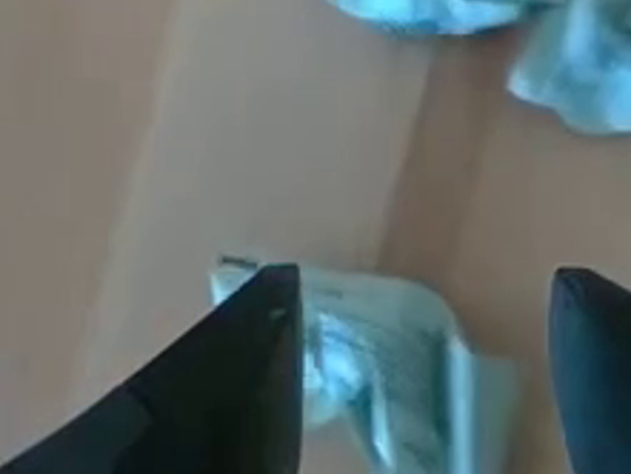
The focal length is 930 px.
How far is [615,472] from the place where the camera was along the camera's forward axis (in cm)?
8.8

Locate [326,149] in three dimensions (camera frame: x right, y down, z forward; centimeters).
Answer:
(0.2, -1.5, 15.1)

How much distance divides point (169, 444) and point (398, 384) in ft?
0.264

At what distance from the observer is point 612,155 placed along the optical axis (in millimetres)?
143

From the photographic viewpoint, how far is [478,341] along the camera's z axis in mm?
148

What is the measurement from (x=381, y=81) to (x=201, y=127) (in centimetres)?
3.1

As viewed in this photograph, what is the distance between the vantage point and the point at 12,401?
0.532 ft

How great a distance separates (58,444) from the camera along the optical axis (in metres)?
0.067

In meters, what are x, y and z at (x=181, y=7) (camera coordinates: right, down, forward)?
(-0.023, -0.039, 0.155)

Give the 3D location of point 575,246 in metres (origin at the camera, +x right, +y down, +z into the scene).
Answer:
(0.041, 0.001, 0.145)

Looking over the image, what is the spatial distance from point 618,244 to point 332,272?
0.045 m

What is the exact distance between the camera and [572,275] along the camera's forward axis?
0.104m

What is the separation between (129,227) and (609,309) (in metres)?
0.089

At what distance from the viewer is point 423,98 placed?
14.8 centimetres

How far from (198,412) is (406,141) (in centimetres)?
8.6

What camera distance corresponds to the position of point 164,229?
0.157m

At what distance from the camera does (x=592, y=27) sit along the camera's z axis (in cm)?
13.0

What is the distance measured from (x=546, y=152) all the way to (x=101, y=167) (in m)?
0.074
